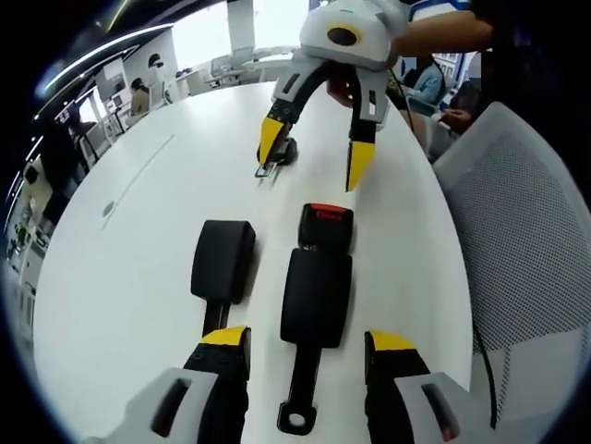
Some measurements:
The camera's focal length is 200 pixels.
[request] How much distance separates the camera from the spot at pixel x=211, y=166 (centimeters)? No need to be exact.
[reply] Roughly 26 centimeters.
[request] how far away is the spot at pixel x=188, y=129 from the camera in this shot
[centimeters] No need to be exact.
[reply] Roughly 35 centimeters.
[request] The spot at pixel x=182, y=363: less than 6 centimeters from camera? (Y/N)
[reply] N.
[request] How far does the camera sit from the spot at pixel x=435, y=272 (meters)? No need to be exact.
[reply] Roughly 0.17 meters.
